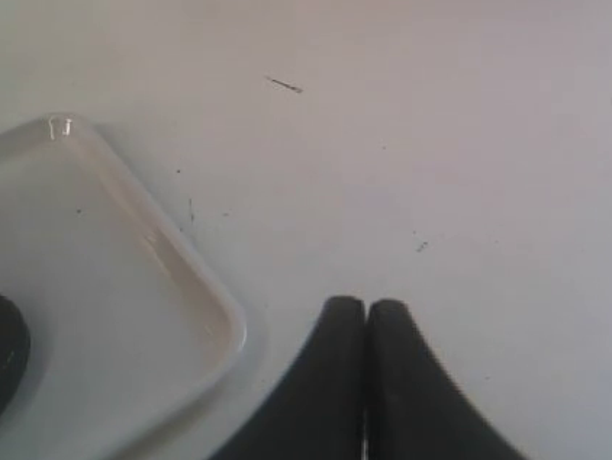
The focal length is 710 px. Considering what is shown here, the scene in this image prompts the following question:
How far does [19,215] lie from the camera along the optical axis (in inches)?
16.28

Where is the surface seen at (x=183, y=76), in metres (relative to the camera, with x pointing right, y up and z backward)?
(-0.085, 0.107, -0.497)

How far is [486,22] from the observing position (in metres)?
0.474

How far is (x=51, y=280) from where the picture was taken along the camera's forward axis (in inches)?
14.51

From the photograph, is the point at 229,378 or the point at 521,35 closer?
the point at 229,378

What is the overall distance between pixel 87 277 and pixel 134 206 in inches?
1.94

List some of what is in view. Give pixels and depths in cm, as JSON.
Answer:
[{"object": "tray", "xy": [192, 285], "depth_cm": 34.5}]

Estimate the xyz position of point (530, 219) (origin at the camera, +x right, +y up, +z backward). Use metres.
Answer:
(0.105, 0.004, -0.331)

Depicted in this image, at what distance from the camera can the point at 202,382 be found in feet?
0.977

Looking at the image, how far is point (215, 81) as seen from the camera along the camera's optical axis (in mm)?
484

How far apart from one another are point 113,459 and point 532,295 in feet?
0.580

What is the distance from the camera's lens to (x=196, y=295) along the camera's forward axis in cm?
34.0

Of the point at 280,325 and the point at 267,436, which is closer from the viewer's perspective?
the point at 267,436

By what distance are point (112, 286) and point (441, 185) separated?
0.552 ft

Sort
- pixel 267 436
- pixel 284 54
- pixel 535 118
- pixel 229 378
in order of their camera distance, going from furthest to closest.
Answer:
pixel 284 54, pixel 535 118, pixel 229 378, pixel 267 436

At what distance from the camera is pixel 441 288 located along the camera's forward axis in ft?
1.023

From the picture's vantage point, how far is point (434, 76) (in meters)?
0.436

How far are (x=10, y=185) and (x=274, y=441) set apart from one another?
40.0 cm
